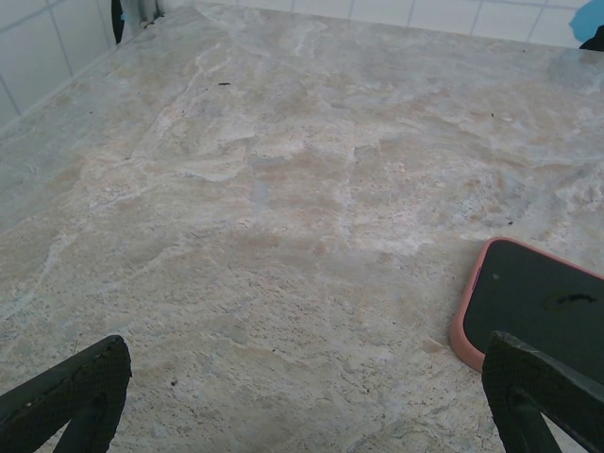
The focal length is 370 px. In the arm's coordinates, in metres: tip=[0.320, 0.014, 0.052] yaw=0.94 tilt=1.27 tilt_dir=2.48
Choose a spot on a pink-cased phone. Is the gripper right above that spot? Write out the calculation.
Pink-cased phone: pixel (538, 293)
Where the gripper would land: (294, 420)
Offset right in the image ≈ 0.108 m
Offset up in the image ≈ 0.050 m
Image right, in the arm's axes = (cos(yaw), sin(yaw)) = (cos(0.94), sin(0.94)) = (0.590, 0.808)
Image up, in the arm's axes = (-sin(yaw), cos(yaw)) = (-0.808, 0.590)
Move = offset right · image right + offset up · image up = 0.108 · (0.590, 0.808) + 0.050 · (-0.808, 0.590) = (0.023, 0.117) m
New position = tip + move = (0.320, 0.014) + (0.023, 0.117) = (0.343, 0.131) m
Distance to move = √(0.023² + 0.117²) = 0.119 m
Lined up (within 0.02 m)? 0.119 ≥ 0.02, so no
